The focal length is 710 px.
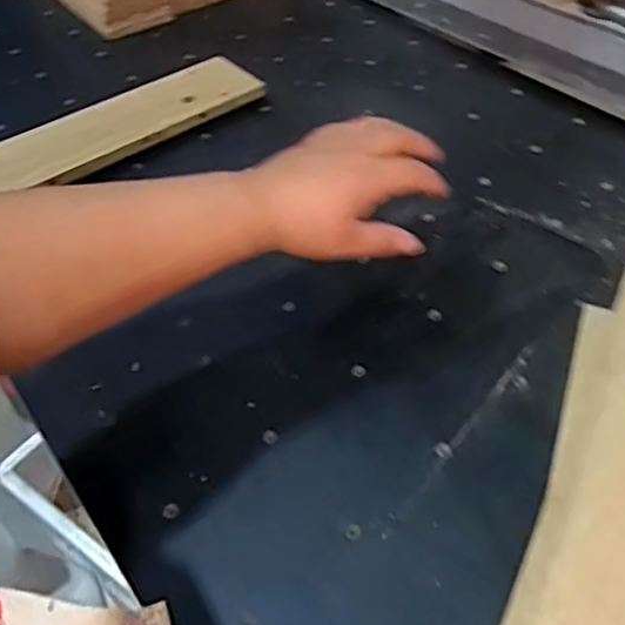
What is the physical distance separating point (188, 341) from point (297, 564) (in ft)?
0.614

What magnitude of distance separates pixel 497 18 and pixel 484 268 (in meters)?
0.366

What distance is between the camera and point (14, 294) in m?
0.386

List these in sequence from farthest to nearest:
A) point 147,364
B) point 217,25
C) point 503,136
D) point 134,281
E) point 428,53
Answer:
point 217,25
point 428,53
point 503,136
point 147,364
point 134,281

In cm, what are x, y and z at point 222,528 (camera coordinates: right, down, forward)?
(-5.1, 12.2, 45.1)

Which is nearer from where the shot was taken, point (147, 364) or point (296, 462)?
point (296, 462)

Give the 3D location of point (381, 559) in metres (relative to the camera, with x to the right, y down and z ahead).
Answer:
(0.040, 0.136, 0.430)

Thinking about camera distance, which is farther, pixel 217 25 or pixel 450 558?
pixel 217 25

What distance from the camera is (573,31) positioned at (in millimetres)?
670

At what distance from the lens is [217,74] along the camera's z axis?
0.788 m

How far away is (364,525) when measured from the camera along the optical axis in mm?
442

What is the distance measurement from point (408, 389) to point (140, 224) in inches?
8.42

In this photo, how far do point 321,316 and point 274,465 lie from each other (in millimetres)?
121

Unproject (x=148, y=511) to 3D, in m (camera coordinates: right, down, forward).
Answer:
(-0.096, 0.115, 0.464)

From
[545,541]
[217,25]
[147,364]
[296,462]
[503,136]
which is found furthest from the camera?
[217,25]

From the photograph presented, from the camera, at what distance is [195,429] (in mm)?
499

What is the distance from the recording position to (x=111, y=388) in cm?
53.2

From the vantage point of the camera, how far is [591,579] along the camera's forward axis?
32.2 centimetres

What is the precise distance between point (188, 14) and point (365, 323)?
0.611 metres

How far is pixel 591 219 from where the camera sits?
1.961 ft

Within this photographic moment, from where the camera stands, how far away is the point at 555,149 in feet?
2.180

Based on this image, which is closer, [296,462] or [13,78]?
[296,462]

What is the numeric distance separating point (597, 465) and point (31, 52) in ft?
2.880
